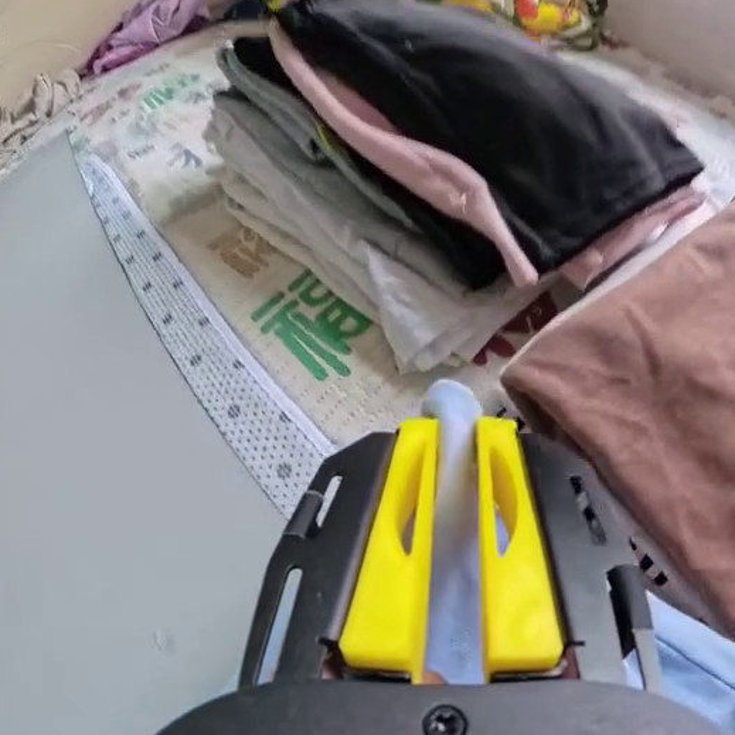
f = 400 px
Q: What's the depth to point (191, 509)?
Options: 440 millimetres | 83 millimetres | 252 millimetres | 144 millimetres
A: 252 millimetres
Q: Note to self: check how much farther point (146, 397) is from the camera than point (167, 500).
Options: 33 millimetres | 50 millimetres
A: 50 millimetres
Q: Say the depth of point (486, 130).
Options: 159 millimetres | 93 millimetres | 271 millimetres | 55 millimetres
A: 271 millimetres
